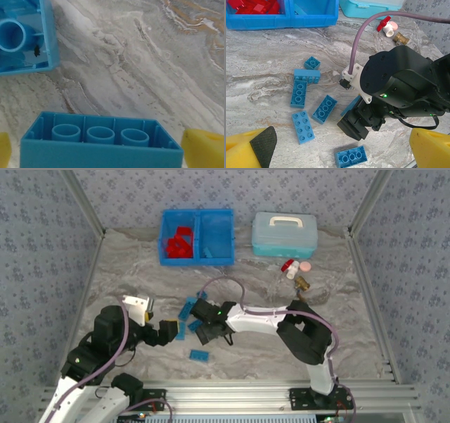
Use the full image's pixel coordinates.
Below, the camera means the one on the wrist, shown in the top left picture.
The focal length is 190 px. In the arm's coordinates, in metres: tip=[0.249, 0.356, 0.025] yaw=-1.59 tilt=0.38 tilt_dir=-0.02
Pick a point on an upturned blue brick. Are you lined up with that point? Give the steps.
Upturned blue brick: at (101, 164)
Going straight down, the gripper lands at: (96, 139)
Error right in the image ≈ 0.002 m
Error up in the image ≈ 0.000 m
Image right, in the arm's axes = (cos(yaw), sin(yaw)) = (cos(-1.59), sin(-1.59)) = (-0.019, -1.000)
Image up, in the arm's axes = (-sin(yaw), cos(yaw)) = (1.000, -0.019)
Move = error right · image right + error up · image up = 0.002 · (-0.019, -1.000) + 0.000 · (1.000, -0.019) = (0.000, -0.002) m
Target = tip + move = (0.249, 0.356) + (0.000, -0.002) = (0.249, 0.354) m
Length of the move = √(0.000² + (-0.002)²) = 0.002 m
Lined up (within 0.02 m)? 0.002 < 0.02, so yes
